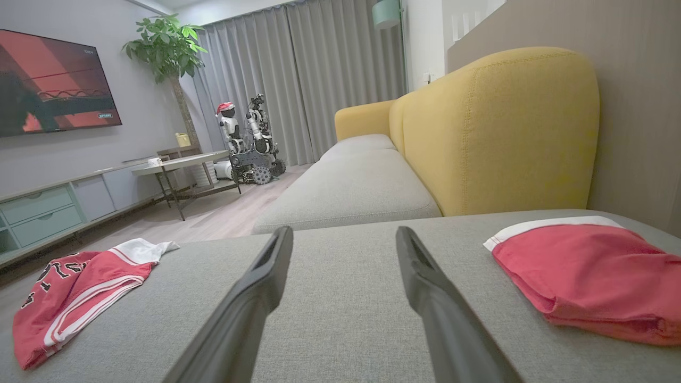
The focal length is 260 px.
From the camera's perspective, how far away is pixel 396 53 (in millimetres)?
3378

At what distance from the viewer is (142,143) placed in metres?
2.857

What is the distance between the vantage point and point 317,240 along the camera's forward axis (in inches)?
19.43

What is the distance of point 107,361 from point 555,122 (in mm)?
838

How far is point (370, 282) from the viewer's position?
33.9 centimetres

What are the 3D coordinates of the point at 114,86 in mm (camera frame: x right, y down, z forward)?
(-2294, -1295, 2563)

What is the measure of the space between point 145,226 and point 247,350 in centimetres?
264.3

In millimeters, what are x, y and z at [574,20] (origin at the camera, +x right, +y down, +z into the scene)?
(556, -461, 586)

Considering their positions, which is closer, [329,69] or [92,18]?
[92,18]

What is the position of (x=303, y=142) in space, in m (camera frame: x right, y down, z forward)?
(-0.558, -1.068, 3.920)

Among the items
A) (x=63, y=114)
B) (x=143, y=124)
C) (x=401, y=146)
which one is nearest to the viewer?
(x=401, y=146)

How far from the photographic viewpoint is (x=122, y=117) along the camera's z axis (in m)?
2.631

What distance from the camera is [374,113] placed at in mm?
2805

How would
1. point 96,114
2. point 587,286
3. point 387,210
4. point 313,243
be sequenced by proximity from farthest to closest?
point 96,114 > point 387,210 > point 313,243 > point 587,286

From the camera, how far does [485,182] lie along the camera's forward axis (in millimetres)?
598

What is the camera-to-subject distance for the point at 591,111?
0.518 m

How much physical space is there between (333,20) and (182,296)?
394.1cm

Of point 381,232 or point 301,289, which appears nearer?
point 301,289

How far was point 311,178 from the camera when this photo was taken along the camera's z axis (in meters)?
1.109

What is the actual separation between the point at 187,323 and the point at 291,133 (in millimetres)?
3851

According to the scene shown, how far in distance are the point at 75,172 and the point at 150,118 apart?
111.2 centimetres

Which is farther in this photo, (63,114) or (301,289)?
(63,114)

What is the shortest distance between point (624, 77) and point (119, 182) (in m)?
2.991
